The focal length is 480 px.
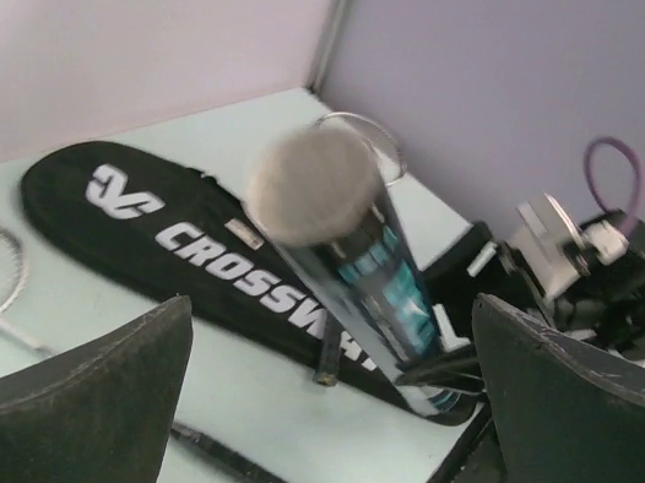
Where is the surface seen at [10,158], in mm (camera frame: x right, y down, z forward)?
(-442, -117, 690)

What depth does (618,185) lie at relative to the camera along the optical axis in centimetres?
74.8

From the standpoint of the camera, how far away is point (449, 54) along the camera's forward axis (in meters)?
0.862

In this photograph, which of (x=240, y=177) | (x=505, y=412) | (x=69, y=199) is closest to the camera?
(x=505, y=412)

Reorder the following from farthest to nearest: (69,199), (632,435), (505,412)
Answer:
1. (69,199)
2. (505,412)
3. (632,435)

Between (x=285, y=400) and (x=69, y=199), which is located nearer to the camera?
(x=285, y=400)

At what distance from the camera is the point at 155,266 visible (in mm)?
629

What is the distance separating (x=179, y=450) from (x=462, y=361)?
314 millimetres

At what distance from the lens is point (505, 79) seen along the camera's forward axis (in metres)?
0.809

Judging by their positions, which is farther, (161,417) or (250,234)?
(250,234)

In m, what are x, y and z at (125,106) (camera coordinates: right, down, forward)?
(-0.313, -0.215, 0.772)

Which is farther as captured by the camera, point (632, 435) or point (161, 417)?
point (161, 417)

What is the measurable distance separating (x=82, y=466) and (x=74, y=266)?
1.915ft

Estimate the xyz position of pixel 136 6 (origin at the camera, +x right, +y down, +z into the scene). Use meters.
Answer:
(-0.258, -0.327, 0.676)

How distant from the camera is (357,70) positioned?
1011 millimetres

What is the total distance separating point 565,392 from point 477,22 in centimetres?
85.3

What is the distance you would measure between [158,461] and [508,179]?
2.808 ft

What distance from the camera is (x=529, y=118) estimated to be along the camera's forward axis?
806 millimetres

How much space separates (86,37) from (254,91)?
362mm

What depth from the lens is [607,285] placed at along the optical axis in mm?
371

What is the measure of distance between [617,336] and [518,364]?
0.379m

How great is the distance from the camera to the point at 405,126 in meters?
0.978

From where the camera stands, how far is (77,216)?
639mm
